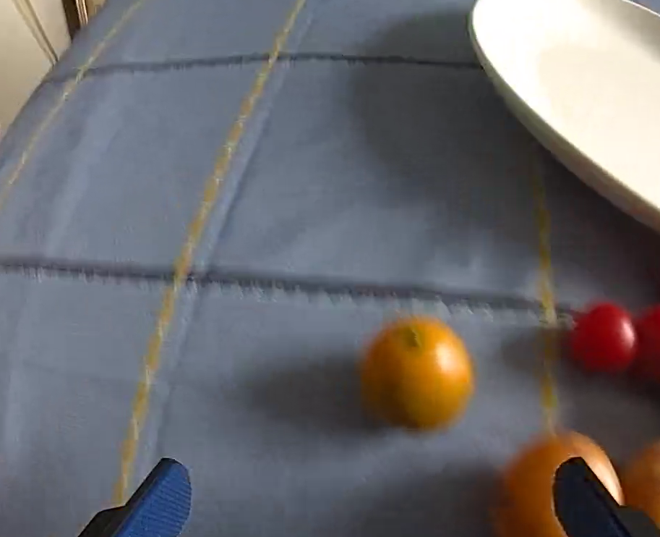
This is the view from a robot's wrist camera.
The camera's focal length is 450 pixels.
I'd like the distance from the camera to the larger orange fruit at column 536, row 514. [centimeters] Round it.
10 cm
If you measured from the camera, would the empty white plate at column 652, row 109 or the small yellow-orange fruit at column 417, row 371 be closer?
the small yellow-orange fruit
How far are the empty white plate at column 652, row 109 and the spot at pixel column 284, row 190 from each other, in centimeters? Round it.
23 cm
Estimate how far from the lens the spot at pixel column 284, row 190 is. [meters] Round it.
0.21 m
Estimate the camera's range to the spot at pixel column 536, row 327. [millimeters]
162 mm
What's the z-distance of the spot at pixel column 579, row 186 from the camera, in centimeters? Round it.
20 cm
